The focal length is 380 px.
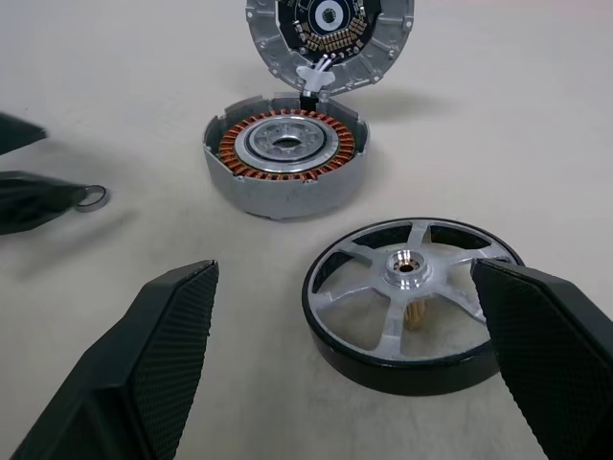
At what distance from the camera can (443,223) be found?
159mm

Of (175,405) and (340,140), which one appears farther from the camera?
(340,140)

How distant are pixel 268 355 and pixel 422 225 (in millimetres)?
83

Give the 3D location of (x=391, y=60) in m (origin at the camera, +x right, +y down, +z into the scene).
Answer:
(0.051, -0.104, 0.225)

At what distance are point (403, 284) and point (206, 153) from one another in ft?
0.418

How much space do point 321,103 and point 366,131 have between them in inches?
1.52

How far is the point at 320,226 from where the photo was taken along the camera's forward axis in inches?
7.71

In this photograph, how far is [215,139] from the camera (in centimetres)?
22.4

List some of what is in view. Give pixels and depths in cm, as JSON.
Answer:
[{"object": "spoked rotor", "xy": [411, 298], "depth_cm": 13.2}, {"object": "lid", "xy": [331, 39], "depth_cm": 22.0}, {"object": "motor housing", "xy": [284, 161], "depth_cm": 19.9}]

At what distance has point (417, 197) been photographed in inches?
8.04

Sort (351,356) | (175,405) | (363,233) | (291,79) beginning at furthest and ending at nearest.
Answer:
1. (291,79)
2. (363,233)
3. (351,356)
4. (175,405)

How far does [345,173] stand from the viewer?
0.628ft

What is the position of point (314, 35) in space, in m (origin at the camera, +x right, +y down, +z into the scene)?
(0.005, -0.116, 0.219)

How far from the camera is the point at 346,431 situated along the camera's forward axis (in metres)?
0.128

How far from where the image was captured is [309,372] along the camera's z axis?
0.142 metres

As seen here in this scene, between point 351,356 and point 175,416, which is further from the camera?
point 351,356

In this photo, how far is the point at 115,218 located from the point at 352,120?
146 mm

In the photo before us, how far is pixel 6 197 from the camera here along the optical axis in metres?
0.162
